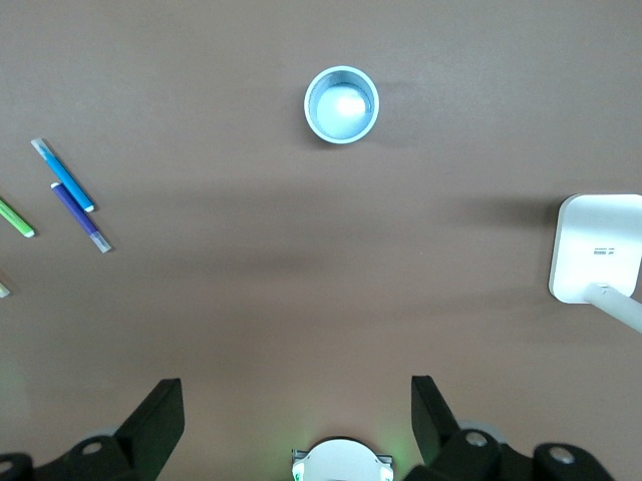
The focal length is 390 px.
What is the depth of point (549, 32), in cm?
51.0
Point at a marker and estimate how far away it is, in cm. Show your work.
Location: (38, 144)
Edges: (36, 139), (91, 211)
Span in pixels = √((91 - 36)² + (211 - 139)²) = 91 px
Physical span ≈ 13.5 cm
Distance from the camera = focal length · physical span / span in pixels = 390 · 13.5 / 91 = 57.9 cm
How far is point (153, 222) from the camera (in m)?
0.62
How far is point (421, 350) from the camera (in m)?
0.65
